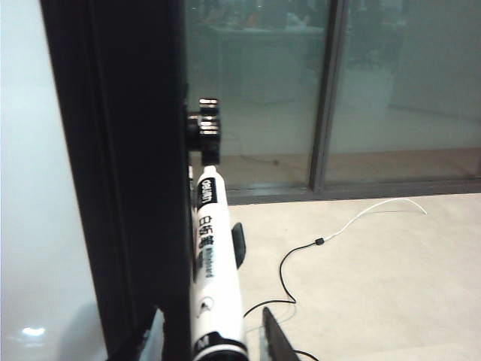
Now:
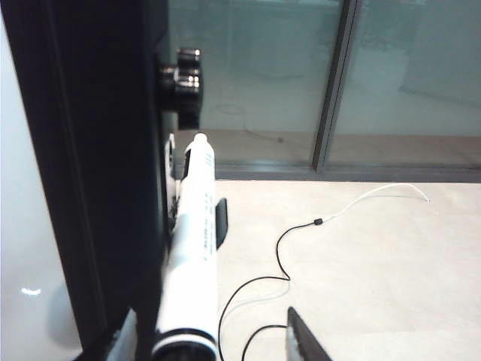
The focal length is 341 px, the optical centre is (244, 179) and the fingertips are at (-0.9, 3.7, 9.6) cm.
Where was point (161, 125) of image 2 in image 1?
[188, 162]
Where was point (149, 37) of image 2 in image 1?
[179, 92]
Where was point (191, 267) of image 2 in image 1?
[218, 286]
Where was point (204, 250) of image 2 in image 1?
[227, 271]
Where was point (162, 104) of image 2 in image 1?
[189, 146]
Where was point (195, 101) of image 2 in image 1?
[216, 142]
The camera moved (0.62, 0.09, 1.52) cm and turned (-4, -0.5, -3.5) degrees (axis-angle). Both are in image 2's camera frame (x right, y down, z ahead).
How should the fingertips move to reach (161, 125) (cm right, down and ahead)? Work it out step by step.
In image 1: (188, 162)
Lens distortion: small
Without the rotation = (188, 162) rotated by (4, 0.5, 3.5) degrees = (193, 135)
Shift in x = 193 - 161 = 32 px
Pixels from centre = 193 - 244 = -51 px
Depth = (focal length * move right - pixels from centre * move ahead) / shift = (341 * 0.62 - (-51) * 1.52) / 32 = (211.42 - (-77.52)) / 32 = 288.94 / 32 = 9.0 cm
Right of the camera = (x - centre x) * depth / focal length = (161 - 244) * 9.0 / 341 = -2.2 cm
Down from the camera = (y - centre y) * depth / focal length = (125 - 179) * 9.0 / 341 = -1.4 cm
From the fingertips = (right, down, depth) - fingertips = (-2.2, -1.4, 9.0) - (-0.9, 3.7, 9.6) = (-1.3, -5.1, -0.6) cm
Between the fingers? no
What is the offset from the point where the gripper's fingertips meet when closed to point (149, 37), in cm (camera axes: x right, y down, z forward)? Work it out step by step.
In image 1: (179, 92)
Lens distortion: small
Without the rotation = (179, 92) rotated by (4, 0.5, 3.5) degrees = (187, 62)
Shift in x = 187 - 149 = 38 px
Pixels from centre = 187 - 244 = -57 px
Depth = (focal length * move right - pixels from centre * move ahead) / shift = (341 * 0.62 - (-57) * 1.52) / 38 = (211.42 - (-86.64)) / 38 = 298.06 / 38 = 7.8 cm
Right of the camera = (x - centre x) * depth / focal length = (149 - 244) * 7.8 / 341 = -2.2 cm
Down from the camera = (y - centre y) * depth / focal length = (37 - 179) * 7.8 / 341 = -3.2 cm
From the fingertips = (right, down, depth) - fingertips = (-2.2, -3.2, 7.8) - (-0.9, 3.7, 9.6) = (-1.3, -6.9, -1.8) cm
Between the fingers? no
